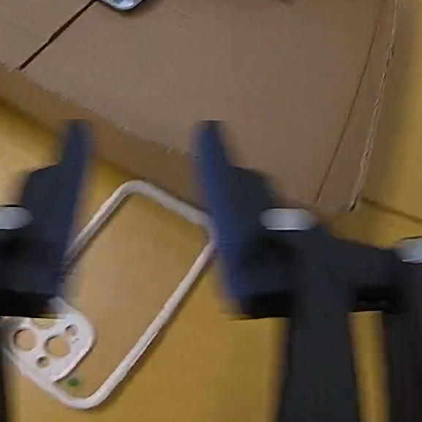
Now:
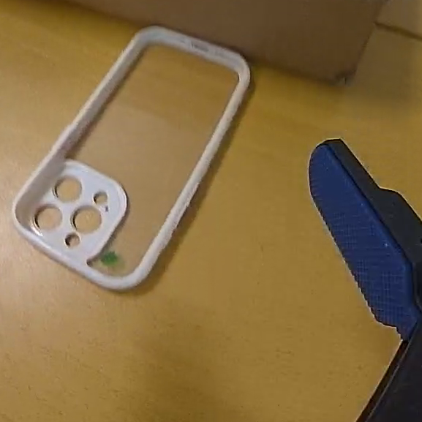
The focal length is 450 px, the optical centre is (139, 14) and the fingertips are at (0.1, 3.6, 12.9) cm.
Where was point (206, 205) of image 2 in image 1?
[162, 348]
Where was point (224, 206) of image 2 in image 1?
[177, 350]
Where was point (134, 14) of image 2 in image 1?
[120, 164]
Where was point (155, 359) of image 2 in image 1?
out of view
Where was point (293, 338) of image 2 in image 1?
out of view
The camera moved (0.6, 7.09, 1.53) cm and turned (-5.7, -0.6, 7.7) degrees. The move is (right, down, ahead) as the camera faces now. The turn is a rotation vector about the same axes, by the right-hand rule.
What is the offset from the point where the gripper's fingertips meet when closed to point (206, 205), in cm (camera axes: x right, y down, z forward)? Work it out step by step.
Match in image 1: (162, 348)
Lens distortion: too large to triangulate
Depth by eye ≈ 20.4 cm
Right of the camera ≈ 3.3 cm
Down from the camera ≈ 9.3 cm
From the fingertips = (right, down, depth) − fingertips = (3.3, 9.3, 20.4) − (0.1, 3.6, 12.9) = (3.2, 5.7, 7.5) cm
Between the fingers? no
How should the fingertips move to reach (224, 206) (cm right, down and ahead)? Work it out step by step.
Match in image 1: (177, 350)
Lens distortion: too large to triangulate
Depth by eye ≈ 20.2 cm
Right of the camera ≈ 4.1 cm
Down from the camera ≈ 9.3 cm
From the fingertips = (right, down, depth) − fingertips = (4.1, 9.3, 20.2) − (0.1, 3.6, 12.9) = (4.0, 5.7, 7.3) cm
Between the fingers? no
